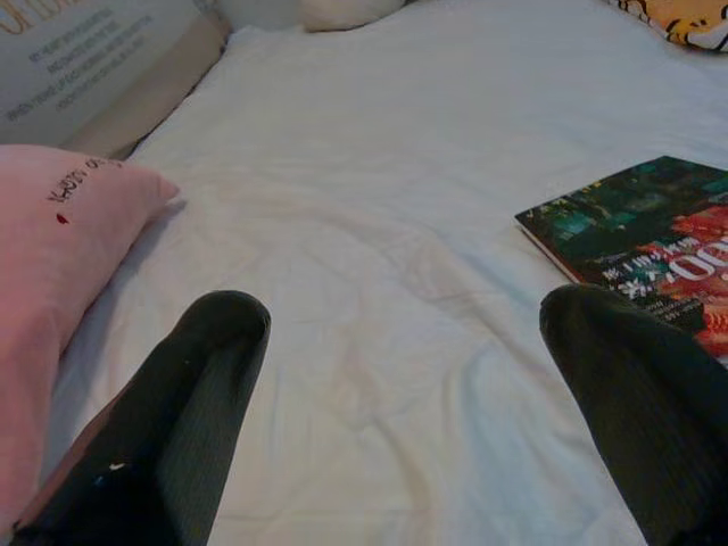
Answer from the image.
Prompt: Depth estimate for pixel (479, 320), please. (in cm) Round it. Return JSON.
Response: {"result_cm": 34}

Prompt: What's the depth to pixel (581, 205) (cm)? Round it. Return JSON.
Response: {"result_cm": 38}

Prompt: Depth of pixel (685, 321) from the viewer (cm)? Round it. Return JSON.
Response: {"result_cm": 26}

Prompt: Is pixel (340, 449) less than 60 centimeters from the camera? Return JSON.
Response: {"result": true}

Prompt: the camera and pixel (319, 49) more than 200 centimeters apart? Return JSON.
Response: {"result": false}

